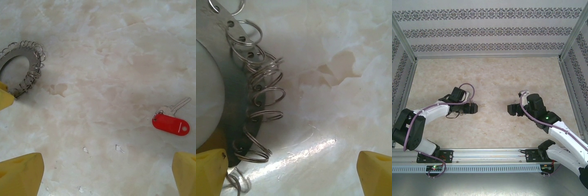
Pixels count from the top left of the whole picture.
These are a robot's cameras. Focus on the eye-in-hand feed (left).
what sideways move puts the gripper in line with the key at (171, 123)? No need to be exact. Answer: Maybe 0.09 meters to the right.
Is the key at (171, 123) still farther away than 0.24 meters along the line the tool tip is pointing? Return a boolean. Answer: False
